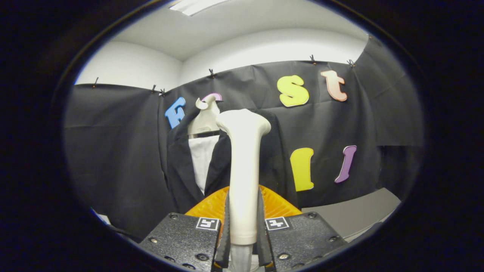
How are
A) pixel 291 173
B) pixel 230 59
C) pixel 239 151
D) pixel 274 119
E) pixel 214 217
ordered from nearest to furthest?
pixel 214 217 < pixel 239 151 < pixel 291 173 < pixel 274 119 < pixel 230 59

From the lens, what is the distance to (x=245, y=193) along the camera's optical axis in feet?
0.342

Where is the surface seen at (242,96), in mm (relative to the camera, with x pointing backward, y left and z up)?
(-757, 19, 310)

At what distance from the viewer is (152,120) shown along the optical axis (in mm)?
806

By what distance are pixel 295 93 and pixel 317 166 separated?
0.528m

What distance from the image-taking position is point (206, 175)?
0.946ft

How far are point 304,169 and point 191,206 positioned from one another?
615 mm

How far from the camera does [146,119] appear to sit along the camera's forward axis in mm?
742

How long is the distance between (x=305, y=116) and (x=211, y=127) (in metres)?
0.558

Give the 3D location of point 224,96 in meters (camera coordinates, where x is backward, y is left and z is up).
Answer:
(-0.795, 0.149, 0.329)

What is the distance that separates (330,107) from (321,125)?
153 millimetres

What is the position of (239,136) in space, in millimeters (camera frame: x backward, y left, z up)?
(-146, 7, 2)

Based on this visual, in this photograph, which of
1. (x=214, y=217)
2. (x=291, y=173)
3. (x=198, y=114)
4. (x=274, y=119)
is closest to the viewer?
(x=214, y=217)

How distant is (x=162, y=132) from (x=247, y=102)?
760 mm

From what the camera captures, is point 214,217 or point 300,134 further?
point 300,134

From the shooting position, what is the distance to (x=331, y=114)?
592 mm

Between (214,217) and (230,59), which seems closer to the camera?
(214,217)

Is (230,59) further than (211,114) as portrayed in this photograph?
Yes

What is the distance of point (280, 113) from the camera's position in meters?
0.681

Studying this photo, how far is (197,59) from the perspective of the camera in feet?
4.036

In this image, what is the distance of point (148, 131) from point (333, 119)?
1.337 meters

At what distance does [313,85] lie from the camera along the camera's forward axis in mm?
634

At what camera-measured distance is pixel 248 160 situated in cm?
12.6
